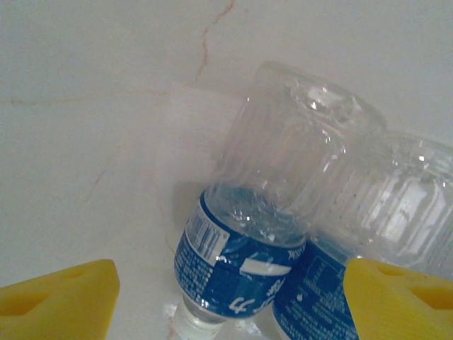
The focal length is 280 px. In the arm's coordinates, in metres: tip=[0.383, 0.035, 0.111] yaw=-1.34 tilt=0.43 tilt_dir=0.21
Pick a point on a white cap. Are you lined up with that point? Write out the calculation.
White cap: pixel (191, 329)
Going straight down, the gripper lands at: (230, 248)
Offset right in the image ≈ -0.023 m
Offset up in the image ≈ -0.057 m
Image right, in the arm's axes = (cos(yaw), sin(yaw)) = (cos(-1.34), sin(-1.34)) = (0.229, -0.973)
Image up, in the arm's axes = (-sin(yaw), cos(yaw)) = (0.973, 0.229)
Move = offset right · image right + offset up · image up = -0.023 · (0.229, -0.973) + (-0.057) · (0.973, 0.229) = (-0.061, 0.009) m
Goal = tip + move = (0.383, 0.035) + (-0.061, 0.009) = (0.322, 0.044) m
Distance to move = √((-0.061)² + 0.009²) = 0.062 m
Lined up (within 0.02 m)? 0.062 ≥ 0.02, so no
